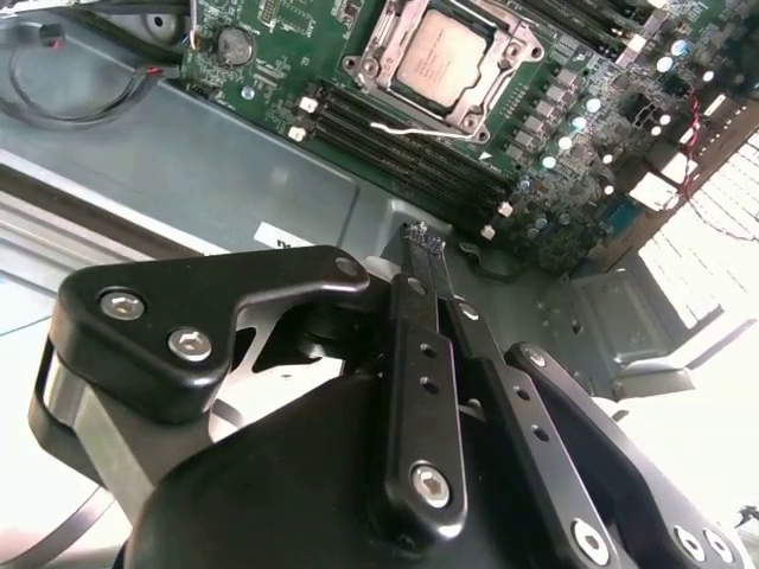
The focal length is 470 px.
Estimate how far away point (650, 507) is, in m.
0.08
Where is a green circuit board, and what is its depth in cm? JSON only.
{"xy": [304, 38], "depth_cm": 28.2}
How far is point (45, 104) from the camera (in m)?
0.23
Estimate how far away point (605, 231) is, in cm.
32.6
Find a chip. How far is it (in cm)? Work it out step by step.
Pixel: (439, 68)
Endpoints: (411, 43), (477, 79)
Size in the image = √((477 − 411)² + (79 − 43)²) = 75 px
Actual size ≈ 4.4 cm
Distance = focal length × actual size / size in the image = 470 × 4.4 / 75 = 27.6 cm
